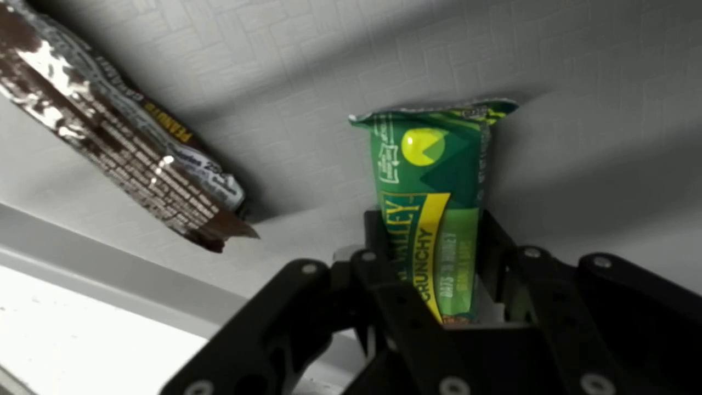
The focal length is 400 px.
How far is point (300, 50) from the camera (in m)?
0.144
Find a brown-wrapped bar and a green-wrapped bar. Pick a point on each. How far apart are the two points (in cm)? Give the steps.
Brown-wrapped bar: pixel (126, 145), depth ≈ 13.2 cm
Green-wrapped bar: pixel (430, 186), depth ≈ 14.2 cm
Offset across the image ≈ 10.3 cm
Depth offset = 14.2 − 13.2 = 1.0 cm
Distance = √(offset across the image² + depth offset²) = √(10.3² + 1.0²) = 10.3 cm
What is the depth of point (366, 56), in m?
0.144
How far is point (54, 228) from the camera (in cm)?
18.3
